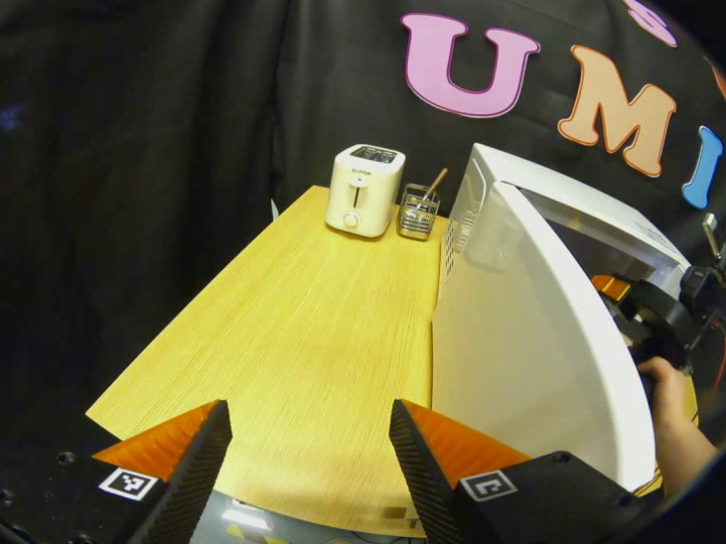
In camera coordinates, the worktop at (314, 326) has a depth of 41.1 cm.
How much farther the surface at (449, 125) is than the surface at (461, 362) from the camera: 37.6 cm.
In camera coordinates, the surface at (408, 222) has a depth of 66.5 cm.
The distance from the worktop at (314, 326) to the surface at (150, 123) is 45.1 cm.
